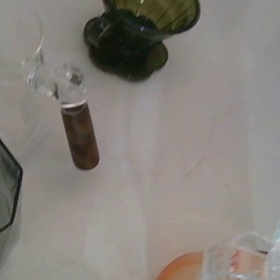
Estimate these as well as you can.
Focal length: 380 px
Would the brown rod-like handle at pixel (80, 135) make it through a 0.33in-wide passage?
no
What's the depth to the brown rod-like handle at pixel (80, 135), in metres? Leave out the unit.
0.28
